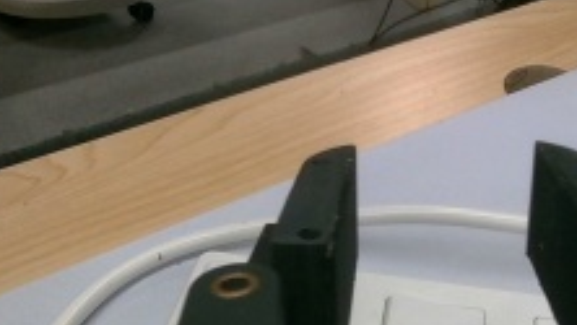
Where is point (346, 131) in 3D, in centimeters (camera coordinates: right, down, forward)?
(3.2, -1.7, 30.0)

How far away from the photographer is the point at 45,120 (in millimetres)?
1396

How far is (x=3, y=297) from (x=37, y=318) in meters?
0.02

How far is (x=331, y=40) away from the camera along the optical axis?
154.8cm

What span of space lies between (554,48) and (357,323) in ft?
0.86

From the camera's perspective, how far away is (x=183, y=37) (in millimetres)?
1615

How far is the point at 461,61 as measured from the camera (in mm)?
336

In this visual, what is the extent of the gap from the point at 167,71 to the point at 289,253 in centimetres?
147.5

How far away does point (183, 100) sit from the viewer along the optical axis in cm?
140.3

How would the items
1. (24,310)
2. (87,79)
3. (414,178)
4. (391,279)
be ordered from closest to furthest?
(391,279) → (24,310) → (414,178) → (87,79)

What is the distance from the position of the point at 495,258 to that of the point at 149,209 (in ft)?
0.51

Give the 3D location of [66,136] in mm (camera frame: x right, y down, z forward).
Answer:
(-479, -58, 1347)

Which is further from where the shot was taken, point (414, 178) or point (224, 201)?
point (224, 201)

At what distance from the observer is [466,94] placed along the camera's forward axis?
31.3 cm

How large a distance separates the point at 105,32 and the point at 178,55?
0.26 metres

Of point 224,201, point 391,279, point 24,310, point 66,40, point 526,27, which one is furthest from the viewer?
point 66,40

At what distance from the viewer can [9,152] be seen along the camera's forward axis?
1327 mm

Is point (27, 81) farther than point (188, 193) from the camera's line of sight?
Yes

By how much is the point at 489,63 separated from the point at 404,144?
11.9 centimetres

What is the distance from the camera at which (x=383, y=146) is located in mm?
253

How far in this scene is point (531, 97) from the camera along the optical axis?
26.9 centimetres

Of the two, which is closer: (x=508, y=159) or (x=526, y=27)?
(x=508, y=159)

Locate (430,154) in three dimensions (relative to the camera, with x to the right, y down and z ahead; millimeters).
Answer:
(64, -4, 246)
